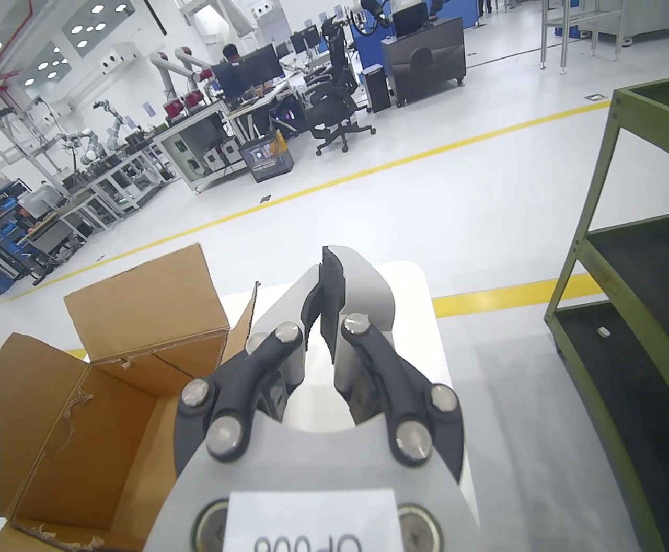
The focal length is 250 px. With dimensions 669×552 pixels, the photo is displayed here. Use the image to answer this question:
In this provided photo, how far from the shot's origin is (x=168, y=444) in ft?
1.41

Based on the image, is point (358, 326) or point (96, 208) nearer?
point (358, 326)

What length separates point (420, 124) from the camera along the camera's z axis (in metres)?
2.43

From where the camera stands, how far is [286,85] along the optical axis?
312.0 centimetres

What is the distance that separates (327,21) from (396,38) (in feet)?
2.57

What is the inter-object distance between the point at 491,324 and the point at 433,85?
3.08m

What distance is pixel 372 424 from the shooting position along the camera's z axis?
0.201ft

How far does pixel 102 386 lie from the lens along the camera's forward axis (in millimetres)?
416

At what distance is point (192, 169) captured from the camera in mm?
3509

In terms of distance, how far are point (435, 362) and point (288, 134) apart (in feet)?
12.72

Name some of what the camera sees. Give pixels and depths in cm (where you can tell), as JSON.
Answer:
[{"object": "box", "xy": [105, 366], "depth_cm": 40.7}, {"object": "green shelf cart", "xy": [616, 261]}]

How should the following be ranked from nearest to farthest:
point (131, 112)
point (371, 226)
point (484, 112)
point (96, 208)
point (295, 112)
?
point (371, 226), point (484, 112), point (295, 112), point (96, 208), point (131, 112)

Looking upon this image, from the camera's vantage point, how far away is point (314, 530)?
4.3 cm

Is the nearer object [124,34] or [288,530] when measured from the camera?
[288,530]

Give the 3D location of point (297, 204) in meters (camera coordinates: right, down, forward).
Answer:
(-0.220, -0.574, 2.246)

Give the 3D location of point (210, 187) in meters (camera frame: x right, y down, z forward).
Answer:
(-1.580, -1.168, 3.573)

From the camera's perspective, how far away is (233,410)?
0.207 ft

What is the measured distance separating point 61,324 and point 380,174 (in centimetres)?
348.8
